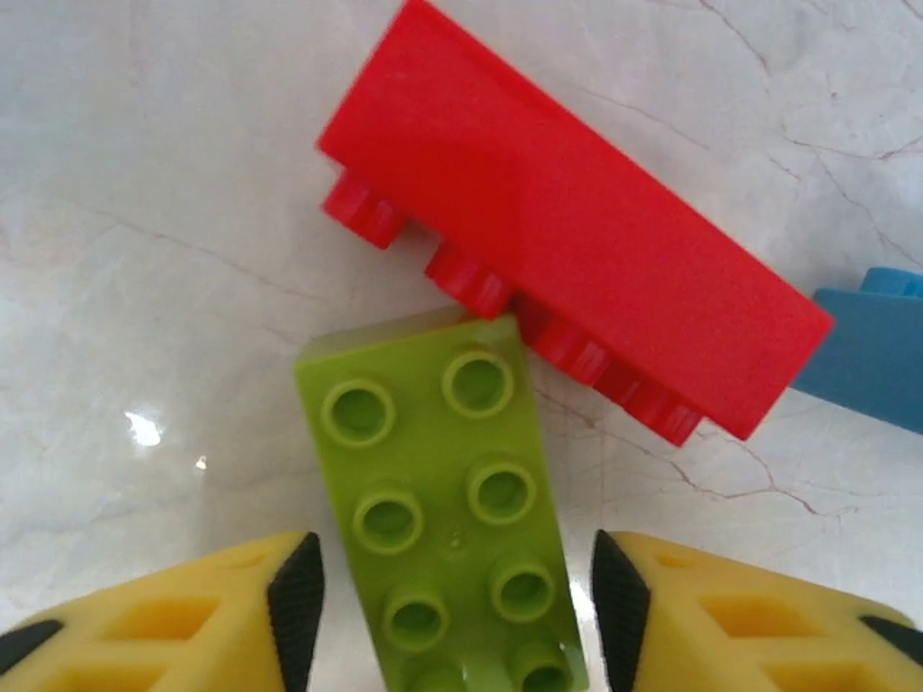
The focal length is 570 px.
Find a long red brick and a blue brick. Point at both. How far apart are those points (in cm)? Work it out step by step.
Long red brick: at (579, 276), depth ≈ 6.8 cm
Blue brick: at (873, 361), depth ≈ 8.7 cm
Difference in the image plane ≈ 5.2 cm
Depth difference = 8.7 − 6.8 = 1.9 cm
Total distance = √(difference in the image plane² + depth difference²) = √(5.2² + 1.9²) = 5.5 cm
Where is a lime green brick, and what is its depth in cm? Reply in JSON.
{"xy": [442, 505], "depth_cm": 8.2}
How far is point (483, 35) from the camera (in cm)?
8.8
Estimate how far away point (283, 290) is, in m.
0.09
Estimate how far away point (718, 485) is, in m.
0.11
